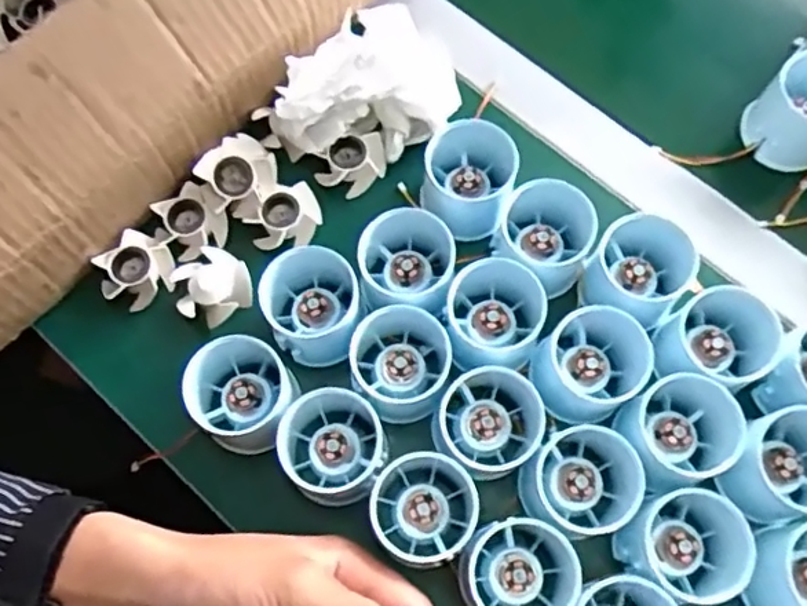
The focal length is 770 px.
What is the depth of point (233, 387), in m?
0.388
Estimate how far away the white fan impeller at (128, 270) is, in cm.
45.0
